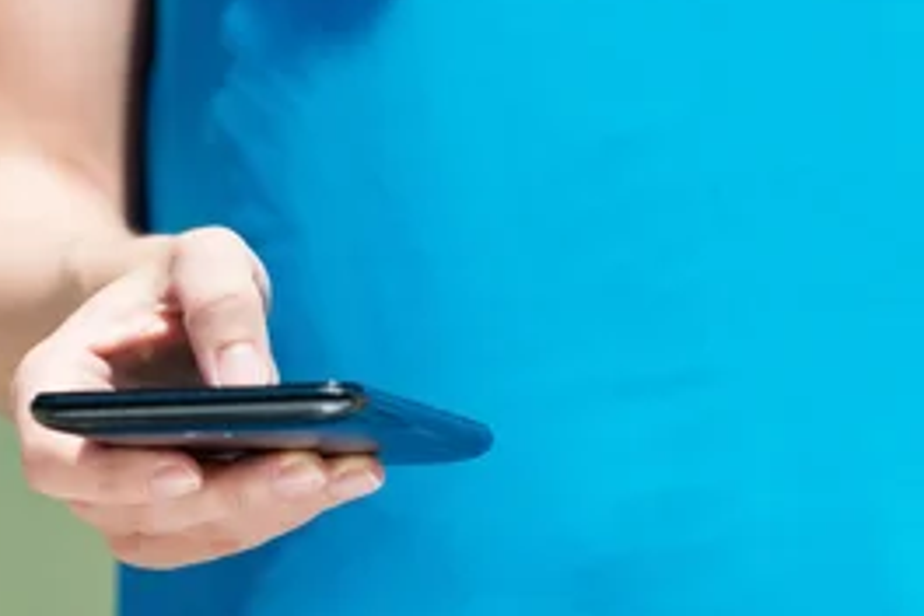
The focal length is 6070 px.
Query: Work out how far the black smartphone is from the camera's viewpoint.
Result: ~170 cm
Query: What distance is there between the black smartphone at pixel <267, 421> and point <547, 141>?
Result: ~18 cm
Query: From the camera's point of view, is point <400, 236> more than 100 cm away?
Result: Yes
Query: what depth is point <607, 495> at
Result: ~184 cm
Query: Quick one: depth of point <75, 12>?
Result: ~197 cm
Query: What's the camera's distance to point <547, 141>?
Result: ~184 cm
